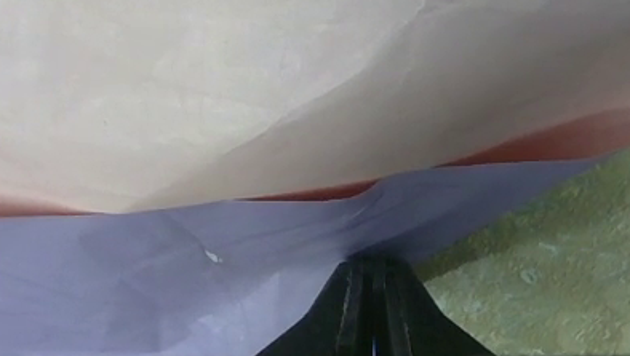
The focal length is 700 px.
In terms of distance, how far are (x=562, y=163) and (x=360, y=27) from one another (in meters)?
0.044

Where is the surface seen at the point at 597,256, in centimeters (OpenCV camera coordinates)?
(5.7, 1.6, 13.6)

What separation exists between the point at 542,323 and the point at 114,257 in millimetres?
97

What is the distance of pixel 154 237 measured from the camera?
0.514ft

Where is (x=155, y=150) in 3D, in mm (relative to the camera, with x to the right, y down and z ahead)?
(-31, -6, 142)

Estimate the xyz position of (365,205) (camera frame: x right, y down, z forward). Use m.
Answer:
(0.010, 0.005, 0.135)

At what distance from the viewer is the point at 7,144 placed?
0.149 metres

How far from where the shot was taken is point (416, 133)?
0.124 metres

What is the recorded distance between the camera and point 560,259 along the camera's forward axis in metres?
0.139

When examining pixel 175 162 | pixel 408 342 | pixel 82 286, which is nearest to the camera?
pixel 408 342

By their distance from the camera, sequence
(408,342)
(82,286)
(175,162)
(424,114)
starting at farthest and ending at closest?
(82,286) > (175,162) > (424,114) > (408,342)

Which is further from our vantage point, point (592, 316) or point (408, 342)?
point (592, 316)

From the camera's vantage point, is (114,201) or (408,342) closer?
(408,342)

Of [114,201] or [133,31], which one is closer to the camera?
[133,31]

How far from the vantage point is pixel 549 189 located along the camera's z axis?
0.129 meters

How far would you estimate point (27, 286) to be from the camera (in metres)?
0.175

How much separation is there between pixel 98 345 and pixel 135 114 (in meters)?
0.074

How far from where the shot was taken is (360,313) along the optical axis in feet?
0.356

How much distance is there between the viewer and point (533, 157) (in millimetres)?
122

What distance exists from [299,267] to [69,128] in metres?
0.055

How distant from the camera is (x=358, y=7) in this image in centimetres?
11.4

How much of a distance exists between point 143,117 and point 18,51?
26mm
